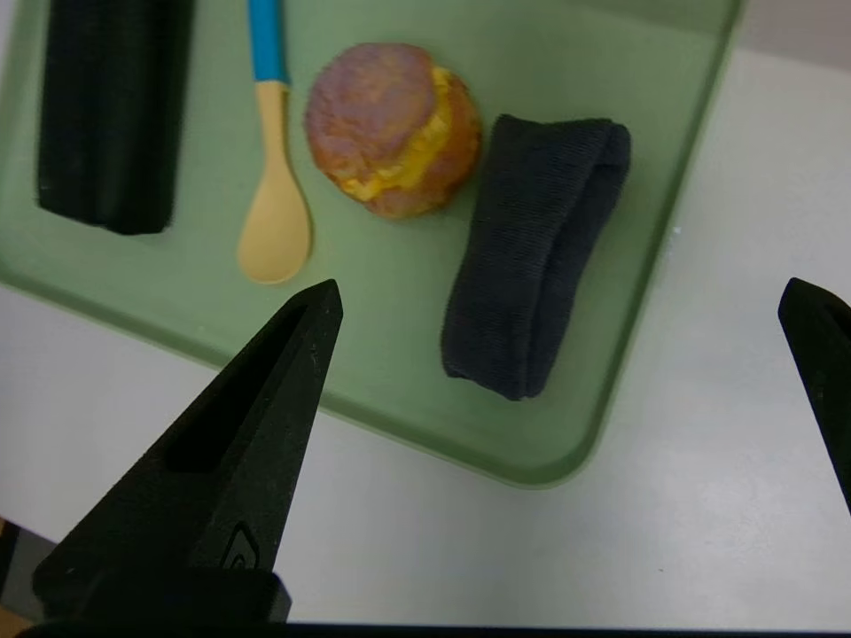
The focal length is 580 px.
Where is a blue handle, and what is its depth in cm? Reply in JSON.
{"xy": [266, 41], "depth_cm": 28.9}
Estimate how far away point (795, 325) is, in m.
0.114
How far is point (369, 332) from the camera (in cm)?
29.8
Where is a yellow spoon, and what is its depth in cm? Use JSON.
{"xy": [274, 249], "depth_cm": 30.3}
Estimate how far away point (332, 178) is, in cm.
26.1
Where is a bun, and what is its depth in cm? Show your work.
Position in the image: (392, 120)
Edges: (322, 71), (461, 183)
Size in pixels = sqrt((461 - 322)^2 + (183 - 71)^2) = 179 px
Real size: about 7.4 cm
Depth = focal length * real size / size in pixels = 580 * 7.4 / 179 = 24.0 cm
